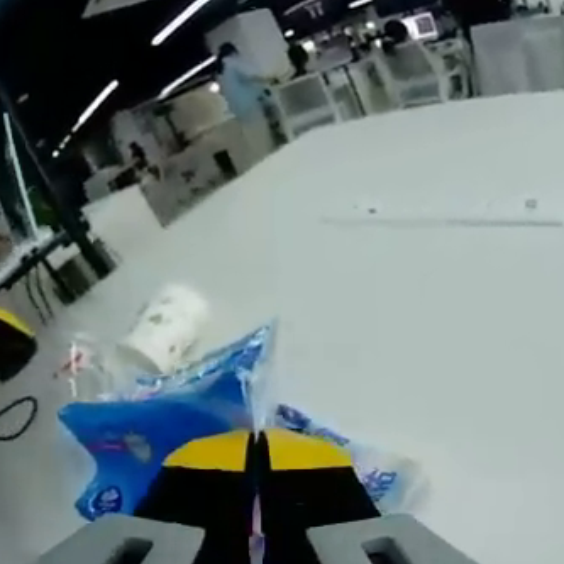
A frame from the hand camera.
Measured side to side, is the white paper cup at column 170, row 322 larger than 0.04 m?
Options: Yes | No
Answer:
Yes
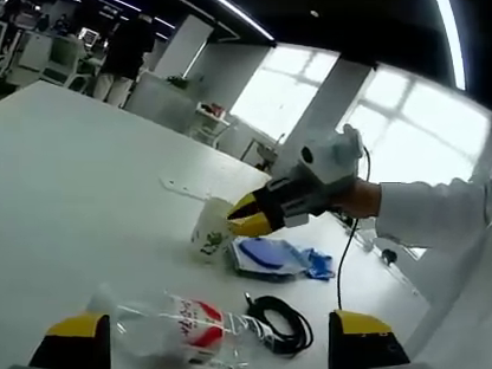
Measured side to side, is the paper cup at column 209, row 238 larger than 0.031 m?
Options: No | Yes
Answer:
Yes
